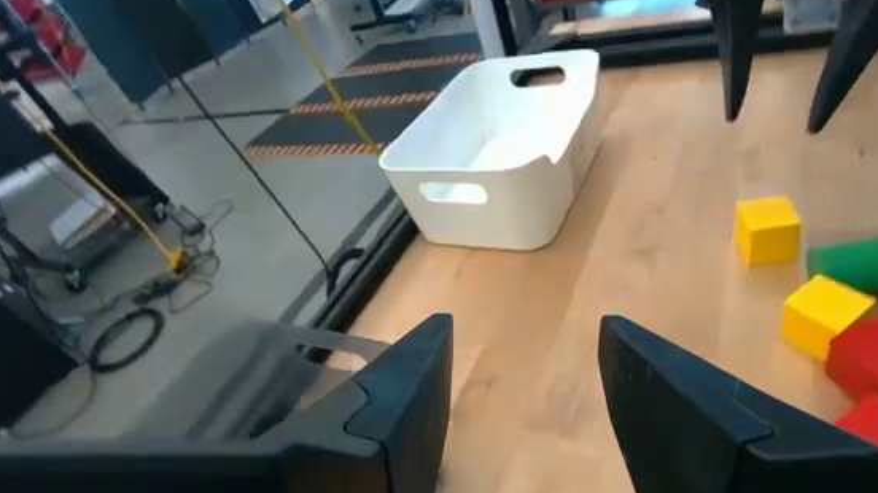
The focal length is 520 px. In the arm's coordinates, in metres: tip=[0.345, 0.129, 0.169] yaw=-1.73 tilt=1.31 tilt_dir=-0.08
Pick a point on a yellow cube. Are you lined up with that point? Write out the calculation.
Yellow cube: at (826, 304)
Where the gripper would land if lowered vertically: below the picture
Gap right in the picture ~ 0.131 m
Gap up in the picture ~ 0.119 m
Picture right, in the arm's axes = (cos(yaw), sin(yaw)) = (cos(-1.73), sin(-1.73)) = (-0.159, -0.987)
Picture up, in the arm's axes = (-sin(yaw), cos(yaw)) = (0.987, -0.159)
Move = gap right * picture right + gap up * picture up = 0.131 * (-0.159, -0.987) + 0.119 * (0.987, -0.159) = (0.097, -0.148) m
New position = tip + move = (0.345, 0.129) + (0.097, -0.148) = (0.442, -0.019) m
Distance to move = sqrt(0.097**2 + (-0.148)**2) = 0.177 m
Lined up (within 0.02 m)? 0.177 >= 0.02, so no
